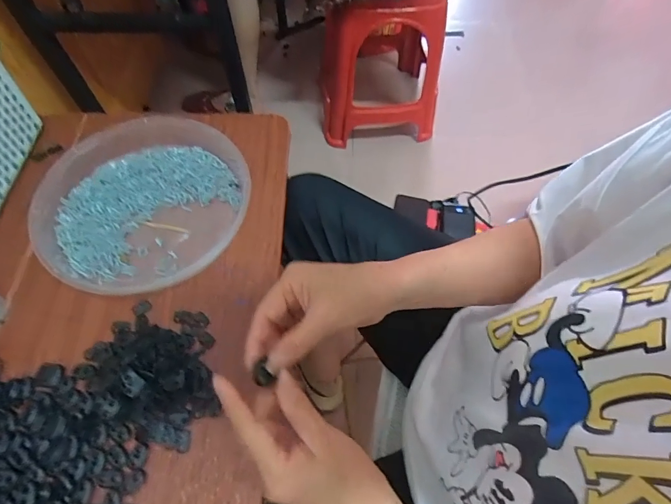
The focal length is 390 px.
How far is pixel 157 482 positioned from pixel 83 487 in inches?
2.42

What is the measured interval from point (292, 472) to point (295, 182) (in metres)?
0.401

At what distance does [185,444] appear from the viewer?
0.356 m

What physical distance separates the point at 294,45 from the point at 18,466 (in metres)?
1.484

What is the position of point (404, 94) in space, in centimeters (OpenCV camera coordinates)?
(24.6, -55.8, 140.4)

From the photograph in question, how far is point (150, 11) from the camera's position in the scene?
0.711m

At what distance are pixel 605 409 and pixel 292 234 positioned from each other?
423 mm

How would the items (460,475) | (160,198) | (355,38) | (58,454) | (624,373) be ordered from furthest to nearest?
(355,38), (160,198), (58,454), (460,475), (624,373)

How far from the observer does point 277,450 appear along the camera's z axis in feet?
0.896

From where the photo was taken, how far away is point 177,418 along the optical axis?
1.183 feet

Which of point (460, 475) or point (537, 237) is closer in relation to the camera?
point (460, 475)

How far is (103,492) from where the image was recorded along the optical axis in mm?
336

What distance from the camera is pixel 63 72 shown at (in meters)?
0.821

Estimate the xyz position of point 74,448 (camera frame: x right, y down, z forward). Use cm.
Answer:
(-23.2, 17.4, 35.0)

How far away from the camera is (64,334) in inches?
15.93

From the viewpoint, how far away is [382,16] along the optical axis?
913 mm

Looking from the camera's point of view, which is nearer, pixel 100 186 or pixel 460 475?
pixel 460 475

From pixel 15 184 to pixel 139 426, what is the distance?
0.362 m

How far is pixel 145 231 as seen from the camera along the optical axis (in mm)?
460

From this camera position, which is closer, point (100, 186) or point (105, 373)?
point (105, 373)

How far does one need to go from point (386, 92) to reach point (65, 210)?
1157mm

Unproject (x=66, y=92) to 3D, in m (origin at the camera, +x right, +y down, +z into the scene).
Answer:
(-0.578, -0.343, 0.849)

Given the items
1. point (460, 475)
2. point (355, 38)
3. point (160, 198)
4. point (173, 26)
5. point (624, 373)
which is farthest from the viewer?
point (355, 38)
